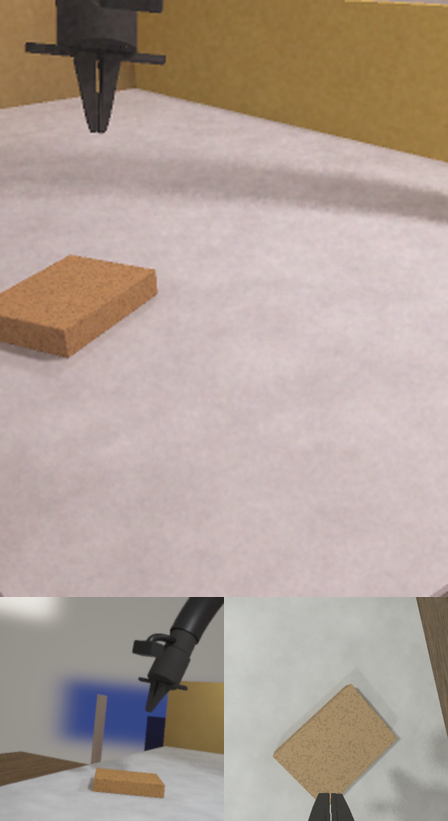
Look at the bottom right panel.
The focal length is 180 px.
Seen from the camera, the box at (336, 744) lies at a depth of 9.2 inches.
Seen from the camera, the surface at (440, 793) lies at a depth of 12.0 inches.
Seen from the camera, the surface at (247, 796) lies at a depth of 9.2 inches.
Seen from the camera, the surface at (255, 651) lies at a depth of 9.1 inches.
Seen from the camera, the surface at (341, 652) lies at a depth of 10.2 inches.
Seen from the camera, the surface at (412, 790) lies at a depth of 11.5 inches.
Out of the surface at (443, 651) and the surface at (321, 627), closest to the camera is the surface at (321, 627).
